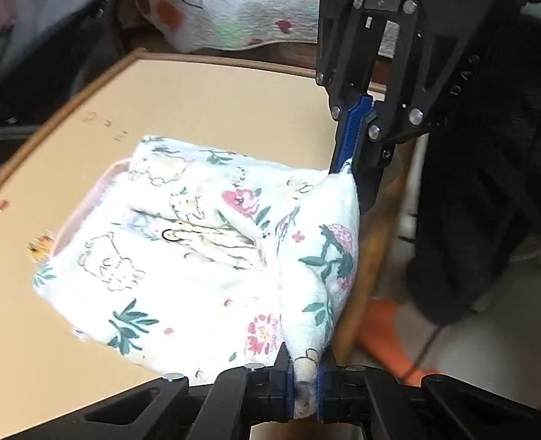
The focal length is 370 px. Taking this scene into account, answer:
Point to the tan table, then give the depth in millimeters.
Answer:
(228,106), 419 millimeters

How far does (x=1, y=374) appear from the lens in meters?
0.23

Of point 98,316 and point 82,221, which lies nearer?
point 98,316

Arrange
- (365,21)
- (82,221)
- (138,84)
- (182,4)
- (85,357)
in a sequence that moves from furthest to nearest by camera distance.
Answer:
(182,4)
(138,84)
(82,221)
(85,357)
(365,21)

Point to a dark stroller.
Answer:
(19, 47)

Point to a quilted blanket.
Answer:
(228, 12)

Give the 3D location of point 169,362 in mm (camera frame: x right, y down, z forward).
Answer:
(-67, 89, 224)

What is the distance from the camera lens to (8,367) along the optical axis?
0.23 metres

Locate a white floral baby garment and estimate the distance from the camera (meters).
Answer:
(199, 260), 0.258 meters

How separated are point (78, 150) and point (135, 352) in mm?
269

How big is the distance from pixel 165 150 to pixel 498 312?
0.90 metres

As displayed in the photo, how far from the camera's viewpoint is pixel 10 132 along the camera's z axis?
0.59m

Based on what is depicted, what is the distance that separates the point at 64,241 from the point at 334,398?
10.94 inches

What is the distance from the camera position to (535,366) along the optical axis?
0.72 metres

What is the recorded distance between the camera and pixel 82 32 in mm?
658

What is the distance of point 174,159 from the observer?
1.058ft

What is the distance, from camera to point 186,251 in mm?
264

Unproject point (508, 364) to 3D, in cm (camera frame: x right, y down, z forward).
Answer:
(57.6, 34.1, 73.4)

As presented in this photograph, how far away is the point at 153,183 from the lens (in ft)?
1.01

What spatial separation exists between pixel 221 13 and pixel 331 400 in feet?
3.57

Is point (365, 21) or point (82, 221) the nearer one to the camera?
point (365, 21)
